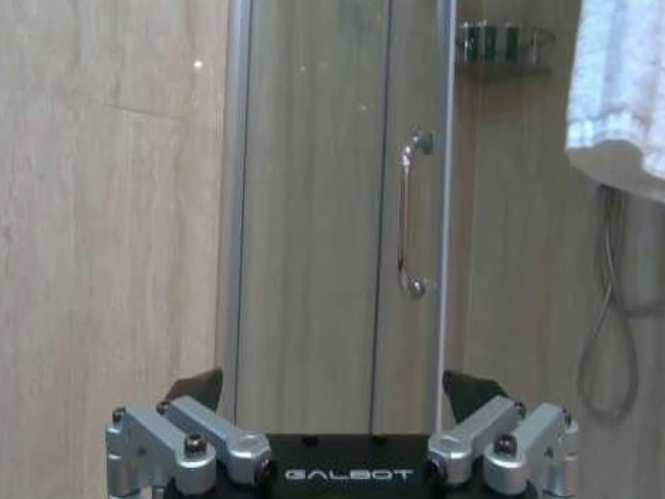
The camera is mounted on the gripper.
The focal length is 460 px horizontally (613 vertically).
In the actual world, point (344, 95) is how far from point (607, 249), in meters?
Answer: 0.750 m
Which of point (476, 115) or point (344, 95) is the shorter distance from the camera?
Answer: Point (344, 95)
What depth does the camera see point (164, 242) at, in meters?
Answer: 0.804 m
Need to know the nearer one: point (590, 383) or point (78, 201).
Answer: Point (78, 201)
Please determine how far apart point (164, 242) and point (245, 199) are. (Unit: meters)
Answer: 0.156 m
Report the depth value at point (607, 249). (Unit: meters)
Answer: 1.088 m
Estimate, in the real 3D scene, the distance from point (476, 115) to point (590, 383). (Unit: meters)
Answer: 0.600 m
